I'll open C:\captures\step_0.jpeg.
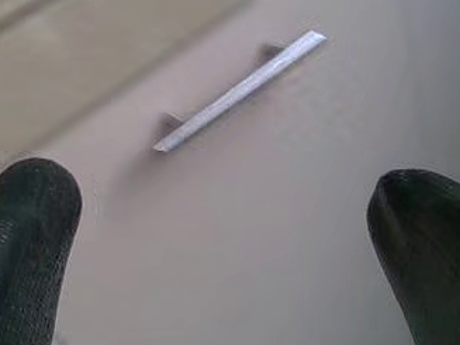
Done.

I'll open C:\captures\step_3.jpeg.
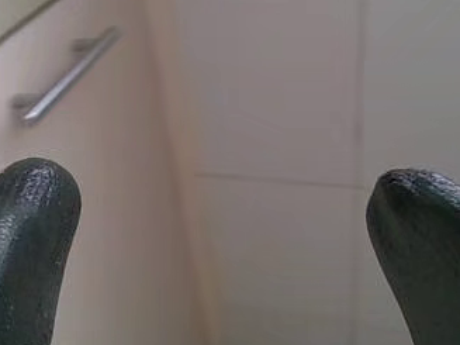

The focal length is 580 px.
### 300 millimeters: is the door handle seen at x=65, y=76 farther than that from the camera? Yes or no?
yes

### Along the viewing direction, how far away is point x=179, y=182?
Close to 760 millimeters.

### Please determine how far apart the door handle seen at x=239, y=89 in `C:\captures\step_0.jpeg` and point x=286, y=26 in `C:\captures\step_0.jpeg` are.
It's about 69 millimeters.

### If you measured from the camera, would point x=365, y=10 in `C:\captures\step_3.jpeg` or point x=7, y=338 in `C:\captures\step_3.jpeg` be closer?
Point x=7, y=338 in `C:\captures\step_3.jpeg` is closer.

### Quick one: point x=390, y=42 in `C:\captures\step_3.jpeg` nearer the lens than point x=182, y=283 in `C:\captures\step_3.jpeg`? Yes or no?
yes

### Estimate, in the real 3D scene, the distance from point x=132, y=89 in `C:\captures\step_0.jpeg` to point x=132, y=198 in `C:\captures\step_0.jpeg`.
79 millimeters or so.

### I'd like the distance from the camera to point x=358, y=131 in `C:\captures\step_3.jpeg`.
Estimated at 632 millimeters.

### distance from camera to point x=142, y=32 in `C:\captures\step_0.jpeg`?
Roughly 356 millimeters from the viewpoint.

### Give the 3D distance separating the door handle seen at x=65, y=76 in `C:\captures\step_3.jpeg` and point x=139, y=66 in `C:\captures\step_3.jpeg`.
Approximately 184 millimeters.

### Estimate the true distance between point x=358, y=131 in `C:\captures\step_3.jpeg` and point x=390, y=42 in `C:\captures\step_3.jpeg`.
Just about 110 millimeters.

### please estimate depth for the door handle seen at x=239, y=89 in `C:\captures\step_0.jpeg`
400 millimeters.

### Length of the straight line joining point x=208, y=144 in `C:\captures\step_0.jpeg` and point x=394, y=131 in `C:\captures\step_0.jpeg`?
Around 222 millimeters, point to point.

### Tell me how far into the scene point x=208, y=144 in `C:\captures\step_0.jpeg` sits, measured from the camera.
Depth: 426 millimeters.

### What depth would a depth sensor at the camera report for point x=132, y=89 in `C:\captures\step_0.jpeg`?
Its depth is about 368 millimeters.

